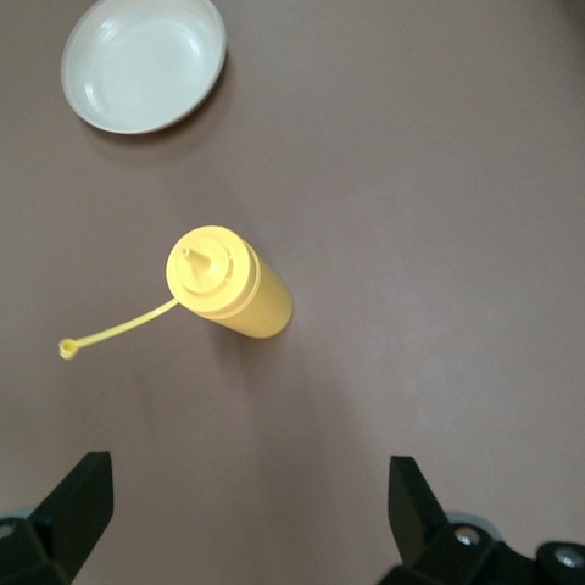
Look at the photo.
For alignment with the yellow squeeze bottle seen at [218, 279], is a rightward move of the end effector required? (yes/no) no
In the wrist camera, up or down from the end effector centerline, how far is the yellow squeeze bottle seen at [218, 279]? up: 5.2 cm
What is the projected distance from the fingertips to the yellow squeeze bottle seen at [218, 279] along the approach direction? about 15.6 cm
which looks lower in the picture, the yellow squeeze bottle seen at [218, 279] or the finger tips the finger tips
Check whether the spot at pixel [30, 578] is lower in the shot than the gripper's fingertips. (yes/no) yes
